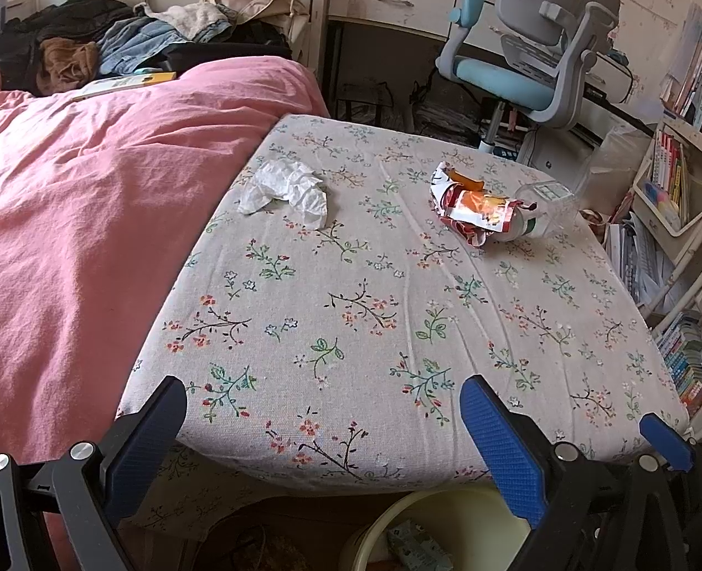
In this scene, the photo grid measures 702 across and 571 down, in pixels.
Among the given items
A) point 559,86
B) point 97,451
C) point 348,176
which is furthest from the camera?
point 559,86

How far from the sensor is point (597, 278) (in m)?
0.332

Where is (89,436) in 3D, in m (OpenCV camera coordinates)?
(-0.157, 0.094, 0.147)

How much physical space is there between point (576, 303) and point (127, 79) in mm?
884

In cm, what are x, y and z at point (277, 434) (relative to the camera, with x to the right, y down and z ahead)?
(-3.9, 8.1, 17.0)

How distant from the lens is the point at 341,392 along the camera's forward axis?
19.6 centimetres

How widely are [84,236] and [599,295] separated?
500mm

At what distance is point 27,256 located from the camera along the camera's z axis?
0.597 ft

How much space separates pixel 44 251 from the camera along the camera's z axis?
190 millimetres

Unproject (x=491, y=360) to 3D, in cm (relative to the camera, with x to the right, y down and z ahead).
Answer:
(10.4, 5.4, 23.2)

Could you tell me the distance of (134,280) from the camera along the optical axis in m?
0.215

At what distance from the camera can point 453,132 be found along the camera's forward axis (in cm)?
131.4

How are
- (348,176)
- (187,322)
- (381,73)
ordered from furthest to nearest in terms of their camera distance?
1. (381,73)
2. (348,176)
3. (187,322)

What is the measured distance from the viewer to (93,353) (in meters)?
0.171

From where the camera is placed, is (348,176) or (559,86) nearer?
(348,176)

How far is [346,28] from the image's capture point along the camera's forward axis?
1.231 meters

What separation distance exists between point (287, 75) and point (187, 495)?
2.226ft

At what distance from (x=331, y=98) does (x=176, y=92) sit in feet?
3.406

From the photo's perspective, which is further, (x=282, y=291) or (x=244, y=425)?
(x=282, y=291)

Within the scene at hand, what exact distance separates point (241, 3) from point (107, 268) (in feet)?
3.102

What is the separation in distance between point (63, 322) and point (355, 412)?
20.2 cm

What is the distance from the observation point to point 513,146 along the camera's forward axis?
1.239 m
